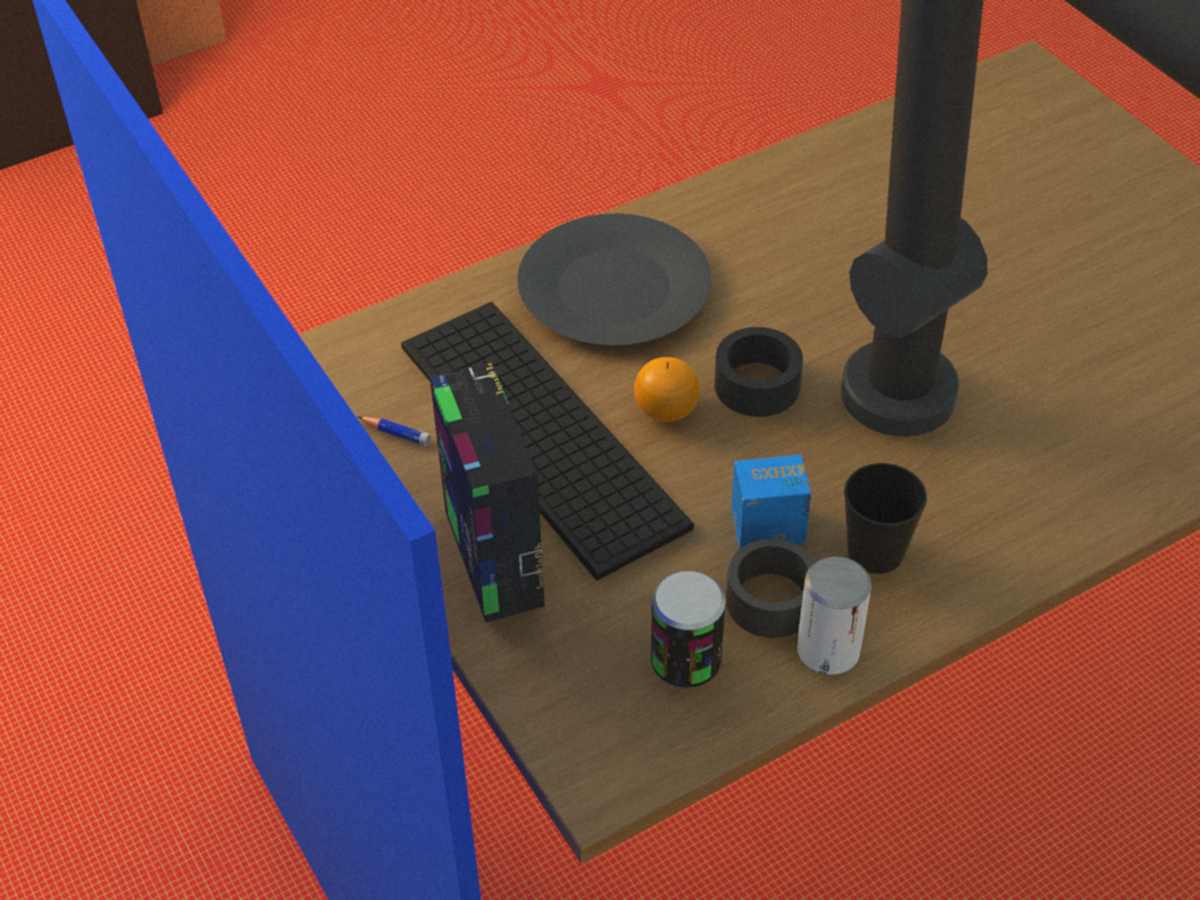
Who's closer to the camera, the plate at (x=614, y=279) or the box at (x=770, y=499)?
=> Pretty sure it's the box.
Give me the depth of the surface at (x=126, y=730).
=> The camera is 280 centimeters from the surface at (x=126, y=730).
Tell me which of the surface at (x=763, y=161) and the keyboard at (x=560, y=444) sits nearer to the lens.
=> Closer: the keyboard at (x=560, y=444)
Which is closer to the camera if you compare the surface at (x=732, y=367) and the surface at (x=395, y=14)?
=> Pretty sure it's the surface at (x=732, y=367).
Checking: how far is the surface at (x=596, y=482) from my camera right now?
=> That's 202 centimeters.
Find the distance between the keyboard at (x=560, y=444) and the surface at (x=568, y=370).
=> Just about 14 centimeters.
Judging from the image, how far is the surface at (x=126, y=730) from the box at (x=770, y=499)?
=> Somewhere around 134 centimeters.
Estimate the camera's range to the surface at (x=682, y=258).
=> The surface at (x=682, y=258) sits about 227 centimeters away.
